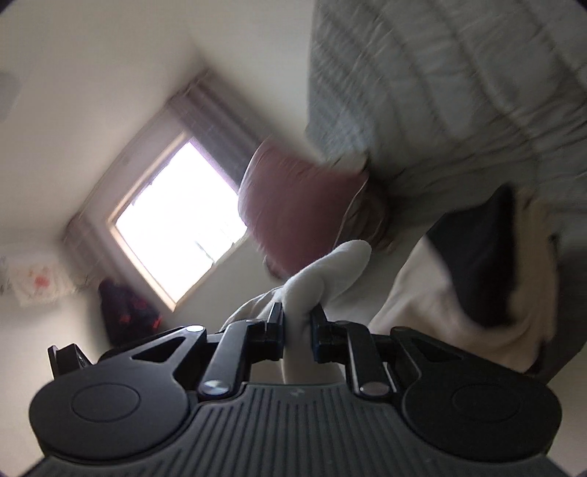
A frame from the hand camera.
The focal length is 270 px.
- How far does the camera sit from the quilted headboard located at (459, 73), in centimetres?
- 29.4 cm
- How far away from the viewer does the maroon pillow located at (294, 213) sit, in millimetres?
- 765 mm
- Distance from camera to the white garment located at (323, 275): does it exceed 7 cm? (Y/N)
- Y
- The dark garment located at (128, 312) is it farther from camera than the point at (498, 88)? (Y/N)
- Y
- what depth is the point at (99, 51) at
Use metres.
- 1.183 m
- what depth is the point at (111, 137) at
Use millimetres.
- 2137 mm
